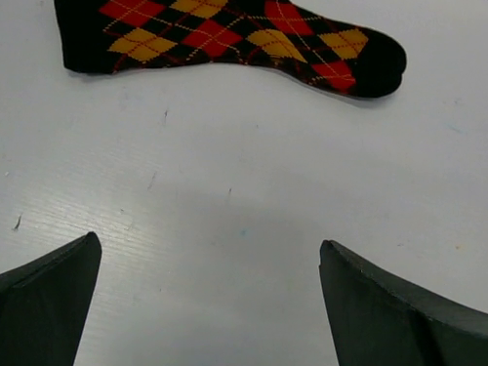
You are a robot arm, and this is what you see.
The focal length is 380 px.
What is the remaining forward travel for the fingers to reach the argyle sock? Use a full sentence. Along the gripper's pointing direction, the argyle sock lies ahead of the fingertips by 26.7 cm.
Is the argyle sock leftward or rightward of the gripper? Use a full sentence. Relative to the end effector, the argyle sock falls on the right.
